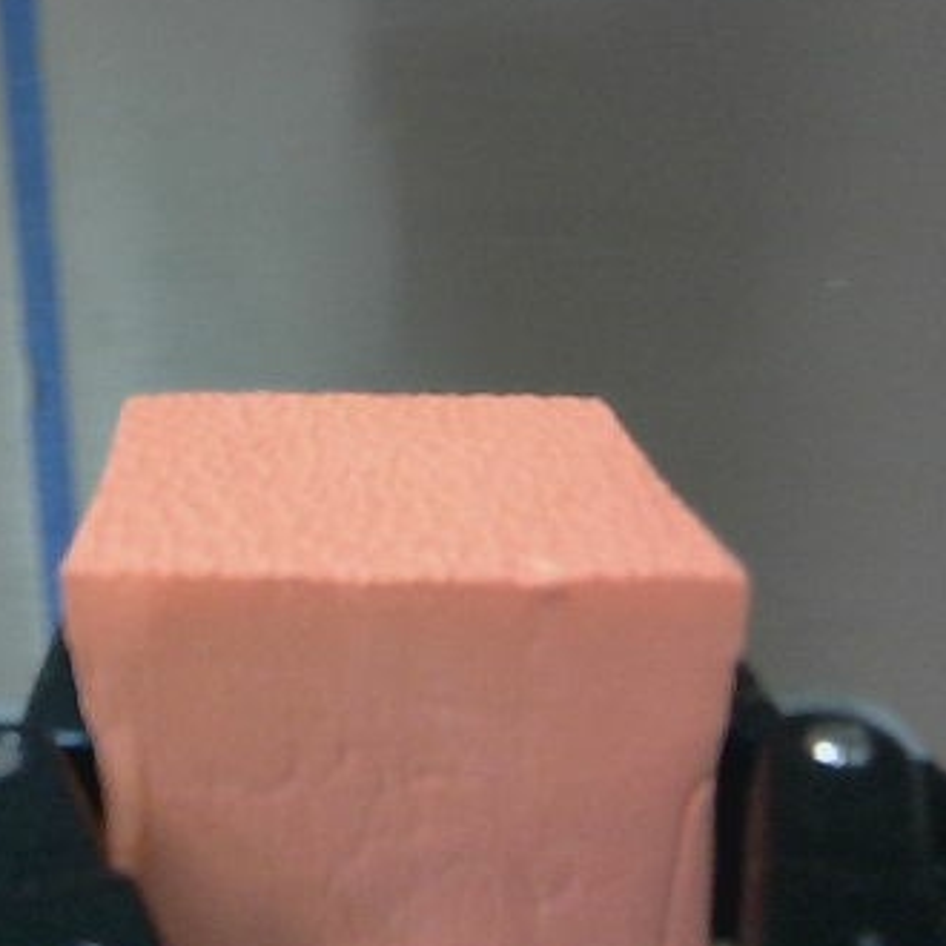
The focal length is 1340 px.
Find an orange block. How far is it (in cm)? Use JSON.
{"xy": [408, 646], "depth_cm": 11.7}
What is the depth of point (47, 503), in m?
0.333
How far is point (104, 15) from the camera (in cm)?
30.9
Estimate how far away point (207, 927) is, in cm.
8.1
